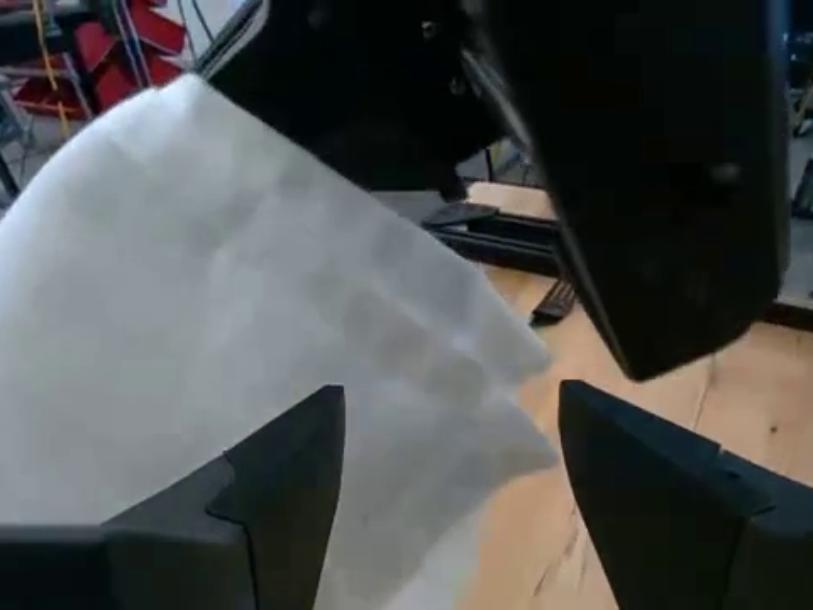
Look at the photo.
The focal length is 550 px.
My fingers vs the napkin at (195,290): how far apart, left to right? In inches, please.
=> Measured sideways from the fingers, the position of the napkin at (195,290) is 2.0 in left.
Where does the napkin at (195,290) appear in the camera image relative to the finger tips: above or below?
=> In the camera image, the napkin at (195,290) is above the finger tips.
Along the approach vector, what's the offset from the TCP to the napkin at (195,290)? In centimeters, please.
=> Measured along the approach axis, the fingertips are short of the napkin at (195,290) by 0.6 cm.
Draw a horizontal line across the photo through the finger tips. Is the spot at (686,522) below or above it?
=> The spot at (686,522) appears below the finger tips in the photo.
